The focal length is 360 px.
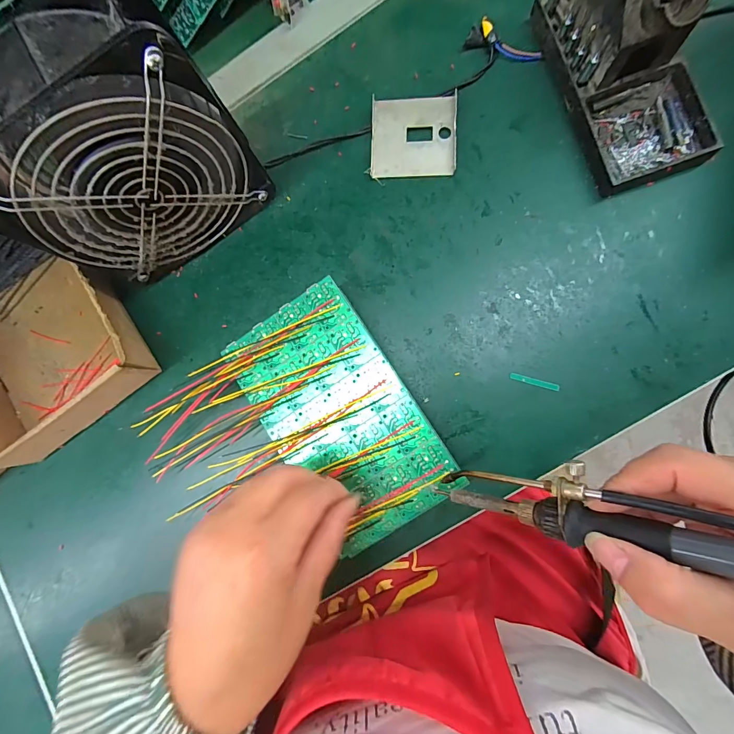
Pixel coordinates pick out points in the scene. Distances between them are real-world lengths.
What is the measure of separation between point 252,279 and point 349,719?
0.305 m

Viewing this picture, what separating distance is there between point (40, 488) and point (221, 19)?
0.466m

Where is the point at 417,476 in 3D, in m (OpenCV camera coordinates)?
(0.035, 0.076, 0.251)

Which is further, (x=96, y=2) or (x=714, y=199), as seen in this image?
(x=714, y=199)

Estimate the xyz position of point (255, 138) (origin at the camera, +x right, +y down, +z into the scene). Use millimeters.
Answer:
(-101, -206, 326)

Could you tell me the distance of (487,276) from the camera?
0.284 metres

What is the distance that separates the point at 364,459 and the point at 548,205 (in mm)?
239

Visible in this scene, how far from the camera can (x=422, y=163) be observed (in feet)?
0.978

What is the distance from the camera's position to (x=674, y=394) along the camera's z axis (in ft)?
0.847

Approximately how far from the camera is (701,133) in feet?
0.865

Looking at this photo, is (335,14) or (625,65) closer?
(625,65)

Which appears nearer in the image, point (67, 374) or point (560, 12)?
point (560, 12)

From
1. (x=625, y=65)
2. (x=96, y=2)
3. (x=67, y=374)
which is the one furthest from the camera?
(x=67, y=374)

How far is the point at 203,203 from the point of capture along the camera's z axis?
27.3cm

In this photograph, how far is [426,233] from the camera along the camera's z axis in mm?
294

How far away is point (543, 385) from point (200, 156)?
28.7 centimetres

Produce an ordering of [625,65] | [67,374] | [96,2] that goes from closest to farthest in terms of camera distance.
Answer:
[96,2]
[625,65]
[67,374]

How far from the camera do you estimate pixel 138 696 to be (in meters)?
0.163

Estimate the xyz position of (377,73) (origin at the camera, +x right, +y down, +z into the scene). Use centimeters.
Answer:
(0.9, -25.3, 31.2)

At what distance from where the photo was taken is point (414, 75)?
1.006 ft

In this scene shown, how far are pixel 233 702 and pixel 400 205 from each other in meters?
0.323

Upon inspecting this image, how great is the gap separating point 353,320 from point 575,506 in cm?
17.6

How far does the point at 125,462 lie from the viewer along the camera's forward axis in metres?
0.315
